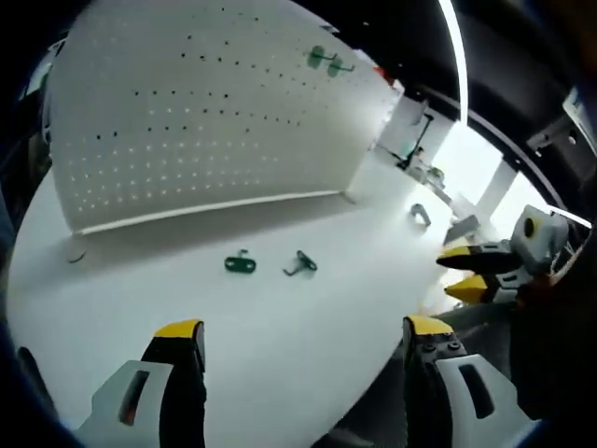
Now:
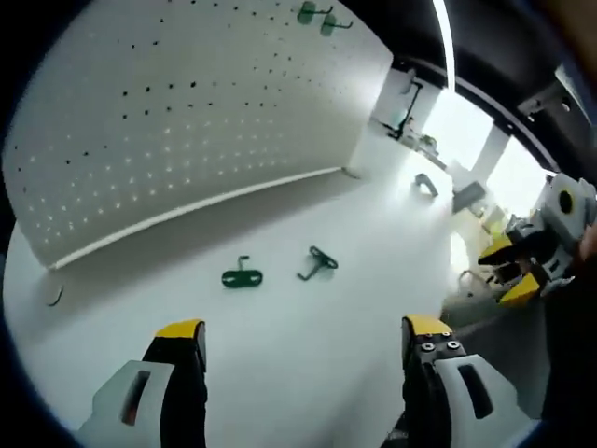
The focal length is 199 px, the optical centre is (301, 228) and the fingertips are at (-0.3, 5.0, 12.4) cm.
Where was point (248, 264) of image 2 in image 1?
[246, 256]
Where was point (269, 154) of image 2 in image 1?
[275, 171]
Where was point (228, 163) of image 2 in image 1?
[240, 175]
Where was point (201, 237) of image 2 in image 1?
[212, 231]
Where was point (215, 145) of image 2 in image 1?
[231, 158]
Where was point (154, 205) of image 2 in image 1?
[176, 200]
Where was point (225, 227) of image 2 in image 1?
[231, 226]
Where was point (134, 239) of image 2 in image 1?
[157, 224]
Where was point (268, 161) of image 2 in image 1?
[274, 176]
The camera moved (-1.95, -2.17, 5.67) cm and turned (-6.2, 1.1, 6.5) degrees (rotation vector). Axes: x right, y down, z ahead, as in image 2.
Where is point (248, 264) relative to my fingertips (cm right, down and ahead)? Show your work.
In image 1: (246, 256)
Lens distortion: small
Without the rotation = (246, 256) rotated by (6.2, -1.1, -6.5) degrees = (245, 241)
Parallax in y = 241 - 264 = -23 px
Pixels from centre = 241 - 228 = 13 px
Depth = (focal length * move down - pixels from centre * move ahead) / parallax = (199 * (-2.17) - 13 * 5.67) / (-23) = (-431.83 - 73.71) / (-23) = -505.54 / (-23) = 22.0 cm
Right of the camera ~ -6.1 cm
Down from the camera ~ 4.2 cm
Offset = (right, down, depth) - fingertips = (-6.1, 4.2, 22.0) - (-0.3, 5.0, 12.4) = (-5.8, -0.8, 9.6) cm
Between the fingers? no
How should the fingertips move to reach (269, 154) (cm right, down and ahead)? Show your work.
In image 1: (275, 171)
Lens distortion: small
Without the rotation = (275, 171) rotated by (6.2, -1.1, -6.5) degrees = (262, 150)
Parallax in x = 262 - 269 = -7 px, too small to triangulate
Depth by eye ~ 31.2 cm
Right of the camera ~ -5.3 cm
Down from the camera ~ -12.3 cm
Offset = (right, down, depth) - fingertips = (-5.3, -12.3, 31.2) - (-0.3, 5.0, 12.4) = (-5.0, -17.3, 18.8) cm
Between the fingers? no
